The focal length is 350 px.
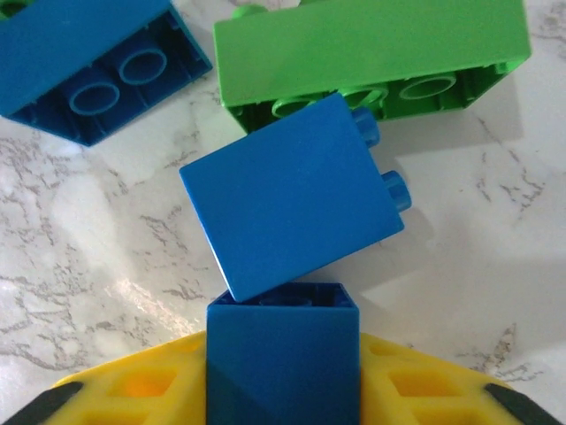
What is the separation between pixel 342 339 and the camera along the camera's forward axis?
0.230 feet

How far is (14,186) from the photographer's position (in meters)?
0.113

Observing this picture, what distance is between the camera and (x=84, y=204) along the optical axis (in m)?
0.110

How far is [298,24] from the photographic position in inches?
2.88

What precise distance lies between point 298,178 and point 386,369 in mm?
42

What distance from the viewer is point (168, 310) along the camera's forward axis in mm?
106

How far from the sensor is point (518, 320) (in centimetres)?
9.6

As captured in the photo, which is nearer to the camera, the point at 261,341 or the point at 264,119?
the point at 261,341

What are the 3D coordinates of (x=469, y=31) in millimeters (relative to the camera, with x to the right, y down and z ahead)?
(38, -37, 70)

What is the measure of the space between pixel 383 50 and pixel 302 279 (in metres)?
0.063

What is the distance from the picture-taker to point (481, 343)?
0.317 ft

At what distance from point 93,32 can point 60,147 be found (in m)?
0.048

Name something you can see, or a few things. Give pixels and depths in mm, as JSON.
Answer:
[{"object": "blue lego", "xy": [283, 355], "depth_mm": 71}]

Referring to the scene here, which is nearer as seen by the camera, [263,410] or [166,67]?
[263,410]

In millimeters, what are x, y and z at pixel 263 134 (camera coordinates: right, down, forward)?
(-4, -17, 73)

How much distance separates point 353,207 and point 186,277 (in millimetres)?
60

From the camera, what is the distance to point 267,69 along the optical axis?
0.241 feet
